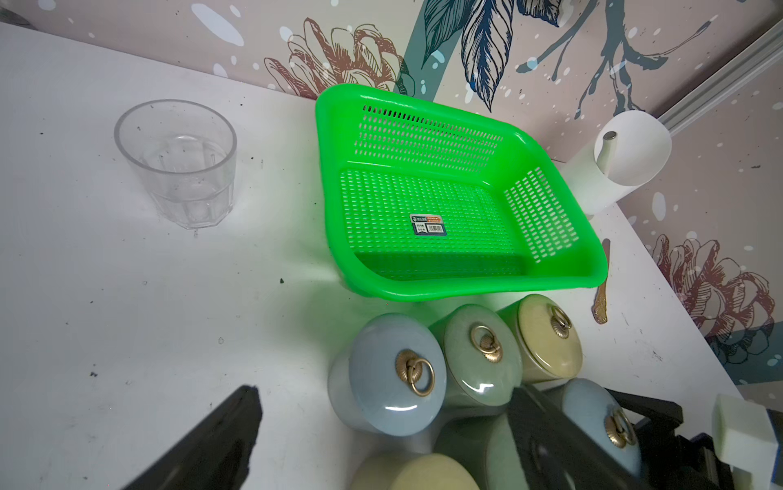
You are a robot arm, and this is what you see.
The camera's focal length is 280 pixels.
lateral move to align with the bright green basket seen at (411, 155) ... 3.8 centimetres to the right.
lateral correction for the sage-green canister seen at (477, 341) ... Right.
gripper-frame vertical shift to the bright green basket ... 0.6 centimetres up.
the bright green basket axial distance ahead of gripper ... 36.3 centimetres.
